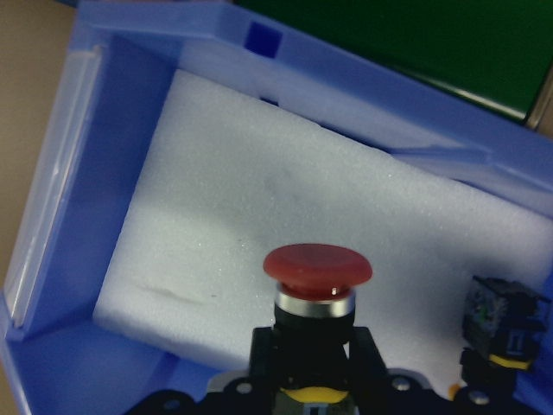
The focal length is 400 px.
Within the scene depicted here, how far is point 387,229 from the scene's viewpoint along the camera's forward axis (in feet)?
0.81

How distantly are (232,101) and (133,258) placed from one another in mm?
116

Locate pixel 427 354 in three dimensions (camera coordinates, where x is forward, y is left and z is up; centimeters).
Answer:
(26.0, -9.6, -9.6)

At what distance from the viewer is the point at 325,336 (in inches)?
5.64

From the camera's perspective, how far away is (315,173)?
0.796 ft

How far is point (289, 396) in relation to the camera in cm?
13.3

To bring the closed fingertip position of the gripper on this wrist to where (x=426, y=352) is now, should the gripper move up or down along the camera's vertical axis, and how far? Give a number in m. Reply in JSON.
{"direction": "down", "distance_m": 0.036}

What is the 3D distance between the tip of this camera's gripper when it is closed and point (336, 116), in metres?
0.11

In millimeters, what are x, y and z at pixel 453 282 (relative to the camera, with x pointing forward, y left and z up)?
(252, -109, -48)

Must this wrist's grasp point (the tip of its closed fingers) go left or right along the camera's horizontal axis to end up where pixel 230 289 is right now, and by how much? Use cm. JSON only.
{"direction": "left", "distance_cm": 4.4}

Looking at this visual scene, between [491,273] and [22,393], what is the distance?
266 mm

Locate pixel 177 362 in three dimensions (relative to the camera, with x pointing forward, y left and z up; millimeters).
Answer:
(258, 66, -101)

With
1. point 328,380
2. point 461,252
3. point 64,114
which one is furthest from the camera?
point 461,252

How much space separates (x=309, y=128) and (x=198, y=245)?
100 millimetres

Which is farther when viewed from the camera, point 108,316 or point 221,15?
point 108,316

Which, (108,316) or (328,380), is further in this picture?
(108,316)

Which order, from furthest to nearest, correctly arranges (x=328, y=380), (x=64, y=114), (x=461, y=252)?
1. (x=461, y=252)
2. (x=64, y=114)
3. (x=328, y=380)

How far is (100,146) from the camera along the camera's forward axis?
204 mm

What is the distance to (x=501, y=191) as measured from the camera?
0.21 m

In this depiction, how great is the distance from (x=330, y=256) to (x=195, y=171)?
0.12m

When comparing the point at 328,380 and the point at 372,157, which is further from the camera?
the point at 372,157

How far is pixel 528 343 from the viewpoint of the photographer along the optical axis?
217 mm

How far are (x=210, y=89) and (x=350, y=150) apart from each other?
0.09 m

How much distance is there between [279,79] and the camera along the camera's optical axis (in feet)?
0.54

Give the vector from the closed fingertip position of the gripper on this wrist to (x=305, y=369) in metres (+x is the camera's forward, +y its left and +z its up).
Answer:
(-0.023, 0.003, 0.002)

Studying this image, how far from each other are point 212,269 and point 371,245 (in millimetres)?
101

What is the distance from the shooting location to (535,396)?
21.6cm
